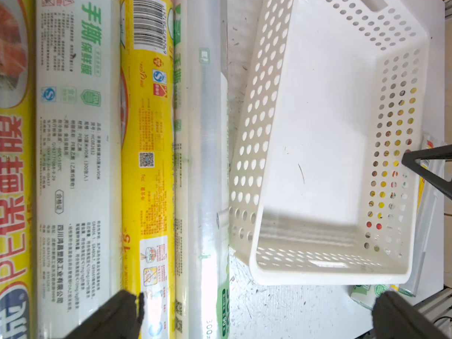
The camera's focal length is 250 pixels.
Query: To slide the basket at (322,134) to the horizontal centre of the photo, which way should it move, right or left?
Result: left
Query: To tap the yellow roll on the edge farthest from the gripper, which edge should the gripper aim for, left or right as seen by the camera?
Result: left
Query: If this photo were mirrored left to right, would the yellow roll end up on the left half?
Result: no
